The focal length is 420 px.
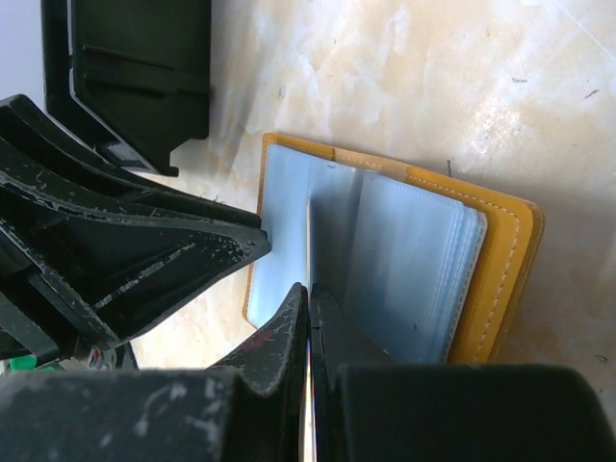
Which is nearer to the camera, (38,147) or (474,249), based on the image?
(474,249)

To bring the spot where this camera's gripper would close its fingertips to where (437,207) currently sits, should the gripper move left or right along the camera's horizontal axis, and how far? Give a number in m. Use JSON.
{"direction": "right", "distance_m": 0.035}

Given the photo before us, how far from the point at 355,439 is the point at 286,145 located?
0.173 metres

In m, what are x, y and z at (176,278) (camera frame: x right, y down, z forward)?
(-0.060, 0.022, 0.193)

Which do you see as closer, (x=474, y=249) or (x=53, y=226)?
(x=474, y=249)

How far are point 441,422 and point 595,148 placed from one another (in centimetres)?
9.8

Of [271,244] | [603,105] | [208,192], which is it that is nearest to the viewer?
[603,105]

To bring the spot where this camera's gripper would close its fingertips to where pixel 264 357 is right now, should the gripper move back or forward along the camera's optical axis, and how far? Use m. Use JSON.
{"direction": "back", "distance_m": 0.067}

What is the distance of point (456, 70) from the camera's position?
12.9cm

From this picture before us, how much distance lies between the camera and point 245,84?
23.3 centimetres

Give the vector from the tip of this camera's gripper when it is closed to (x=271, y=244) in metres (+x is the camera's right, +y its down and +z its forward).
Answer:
(-0.019, -0.015, 0.055)

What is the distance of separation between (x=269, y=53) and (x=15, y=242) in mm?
141

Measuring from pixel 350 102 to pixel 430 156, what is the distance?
0.046 meters

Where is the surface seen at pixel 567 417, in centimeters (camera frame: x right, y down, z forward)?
(2.0, 1.4, 3.1)

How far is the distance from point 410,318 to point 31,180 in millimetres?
138

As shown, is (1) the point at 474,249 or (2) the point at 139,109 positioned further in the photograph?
(2) the point at 139,109

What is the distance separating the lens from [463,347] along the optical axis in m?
0.108

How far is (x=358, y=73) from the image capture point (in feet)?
0.536

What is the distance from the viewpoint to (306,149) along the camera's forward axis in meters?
0.185

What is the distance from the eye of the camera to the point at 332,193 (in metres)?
0.166

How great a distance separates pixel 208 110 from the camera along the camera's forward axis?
27.0 cm

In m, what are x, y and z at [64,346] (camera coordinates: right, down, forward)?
(-0.099, 0.048, 0.173)

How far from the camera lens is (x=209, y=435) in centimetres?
3.1

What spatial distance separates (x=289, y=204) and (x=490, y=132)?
9.5 centimetres

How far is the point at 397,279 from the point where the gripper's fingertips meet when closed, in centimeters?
3.3

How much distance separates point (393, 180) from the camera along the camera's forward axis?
0.448 feet

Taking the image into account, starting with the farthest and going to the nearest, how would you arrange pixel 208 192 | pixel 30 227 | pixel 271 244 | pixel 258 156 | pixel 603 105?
1. pixel 208 192
2. pixel 258 156
3. pixel 271 244
4. pixel 30 227
5. pixel 603 105
